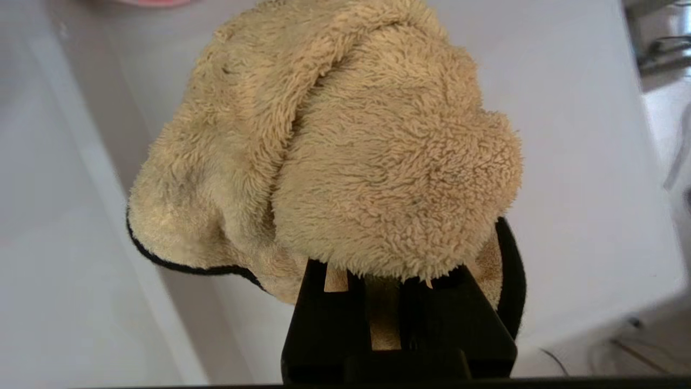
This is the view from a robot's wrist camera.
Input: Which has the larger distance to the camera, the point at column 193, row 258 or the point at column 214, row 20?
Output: the point at column 214, row 20
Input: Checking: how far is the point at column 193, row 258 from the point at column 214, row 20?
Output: 21 centimetres
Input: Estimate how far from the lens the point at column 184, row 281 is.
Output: 24 centimetres
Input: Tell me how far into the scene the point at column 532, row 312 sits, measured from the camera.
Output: 29 centimetres
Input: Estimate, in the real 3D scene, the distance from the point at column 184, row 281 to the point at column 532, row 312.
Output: 27 centimetres
